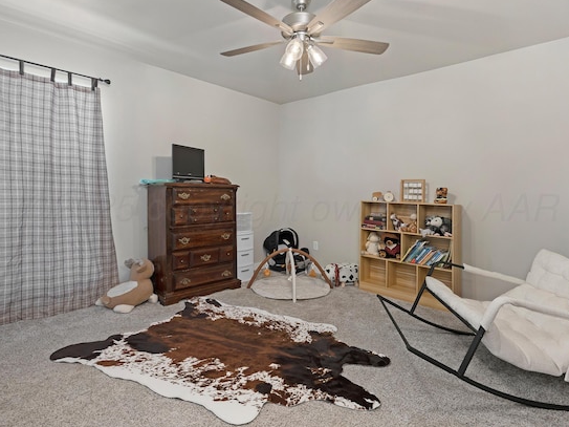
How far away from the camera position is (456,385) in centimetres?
199

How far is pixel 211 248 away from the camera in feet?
12.5

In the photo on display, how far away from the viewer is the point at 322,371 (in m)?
2.14

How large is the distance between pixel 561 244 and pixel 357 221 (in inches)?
84.1

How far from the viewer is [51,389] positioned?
1960 mm

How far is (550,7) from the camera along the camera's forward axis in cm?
242

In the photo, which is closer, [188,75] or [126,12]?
[126,12]

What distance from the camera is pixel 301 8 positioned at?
2357 mm

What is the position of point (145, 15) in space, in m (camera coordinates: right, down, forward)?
(-1.12, -1.60, 2.68)

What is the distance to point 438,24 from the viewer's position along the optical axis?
8.84 ft

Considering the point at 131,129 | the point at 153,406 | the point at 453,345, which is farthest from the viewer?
the point at 131,129

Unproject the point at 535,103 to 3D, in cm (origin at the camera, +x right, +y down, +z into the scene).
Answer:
(239, -104, 308)

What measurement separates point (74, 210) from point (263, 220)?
8.46 ft

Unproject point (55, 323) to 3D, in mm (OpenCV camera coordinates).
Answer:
(-1983, 951, 2914)

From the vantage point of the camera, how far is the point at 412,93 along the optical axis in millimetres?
3884

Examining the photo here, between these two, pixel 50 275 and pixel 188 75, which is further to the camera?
pixel 188 75

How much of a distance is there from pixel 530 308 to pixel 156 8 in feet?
10.5

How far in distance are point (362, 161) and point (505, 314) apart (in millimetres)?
2546

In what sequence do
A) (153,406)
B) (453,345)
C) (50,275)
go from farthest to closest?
(50,275) > (453,345) > (153,406)

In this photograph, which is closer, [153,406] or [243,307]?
[153,406]

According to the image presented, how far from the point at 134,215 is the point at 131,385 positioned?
2123 millimetres

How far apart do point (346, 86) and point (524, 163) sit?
89.2 inches

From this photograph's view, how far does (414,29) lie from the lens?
9.17ft
